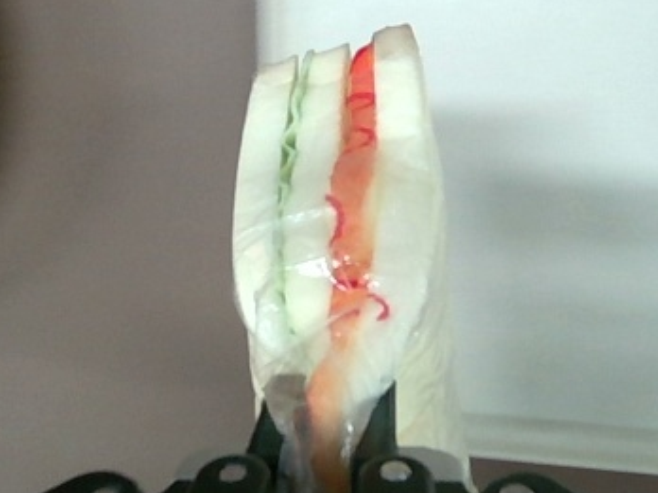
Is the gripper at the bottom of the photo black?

Yes, the gripper is black.

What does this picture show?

A black gripper holds a sandwich in clear plastic wrap, with green and orange-red fillings between white bread, in front of a grey-brown and white background.

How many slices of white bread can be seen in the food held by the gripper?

There are three slices of white bread.

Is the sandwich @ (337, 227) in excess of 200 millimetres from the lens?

No

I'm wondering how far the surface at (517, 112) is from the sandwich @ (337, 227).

Estimated: 210 millimetres.

